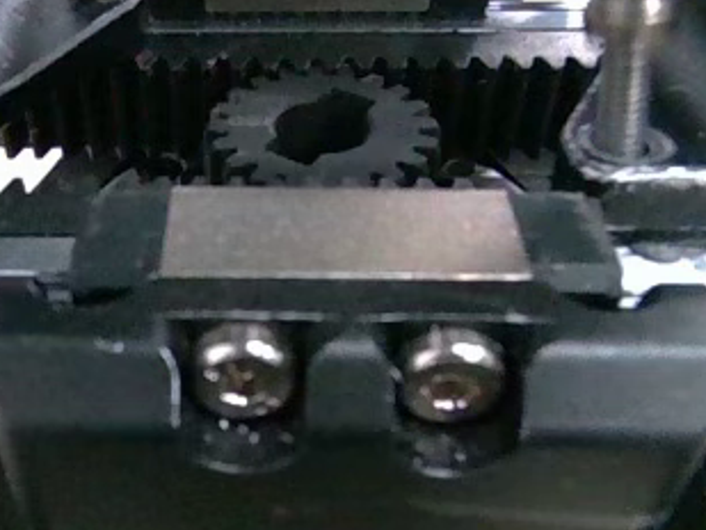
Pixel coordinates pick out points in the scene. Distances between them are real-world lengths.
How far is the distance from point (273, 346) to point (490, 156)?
42 millimetres

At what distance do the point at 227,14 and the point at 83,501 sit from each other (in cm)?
4.2

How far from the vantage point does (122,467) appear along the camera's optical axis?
0.055 m

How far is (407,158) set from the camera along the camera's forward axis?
0.076m

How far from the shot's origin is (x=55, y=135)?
72 mm

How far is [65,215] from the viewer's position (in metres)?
0.061

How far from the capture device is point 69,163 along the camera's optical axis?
0.073 meters

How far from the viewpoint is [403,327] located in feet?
0.183

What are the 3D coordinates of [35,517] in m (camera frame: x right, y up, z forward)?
(-0.021, -0.017, 0.058)

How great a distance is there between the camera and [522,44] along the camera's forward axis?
0.084m

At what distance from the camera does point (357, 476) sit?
57 mm

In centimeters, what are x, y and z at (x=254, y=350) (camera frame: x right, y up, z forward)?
(-0.6, -0.5, 5.4)

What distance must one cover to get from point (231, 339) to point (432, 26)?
0.038 m

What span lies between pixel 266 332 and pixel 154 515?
1.5cm

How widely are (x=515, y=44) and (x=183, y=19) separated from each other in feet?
0.097

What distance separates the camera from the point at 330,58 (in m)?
0.078

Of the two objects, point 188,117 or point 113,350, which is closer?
point 113,350

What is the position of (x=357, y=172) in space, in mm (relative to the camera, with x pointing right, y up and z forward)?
(0, 8, 75)

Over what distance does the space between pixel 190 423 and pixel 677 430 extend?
29 mm
